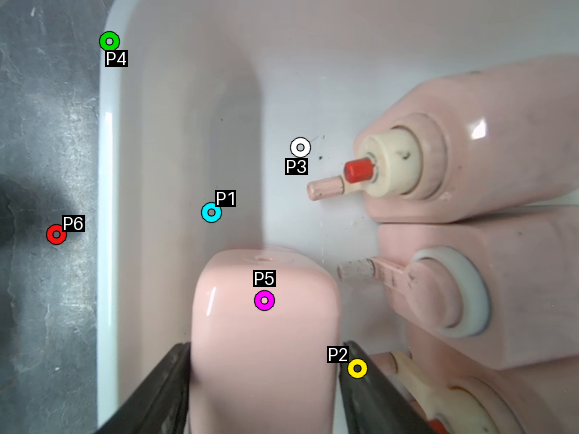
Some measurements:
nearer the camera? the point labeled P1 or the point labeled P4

The nearer one is the point labeled P4.

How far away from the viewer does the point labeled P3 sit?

Around 16.3 centimetres.

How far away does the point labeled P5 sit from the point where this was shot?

8.1 centimetres, roughly.

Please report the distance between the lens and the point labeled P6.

14.1 centimetres or so.

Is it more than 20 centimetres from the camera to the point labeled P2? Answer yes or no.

no

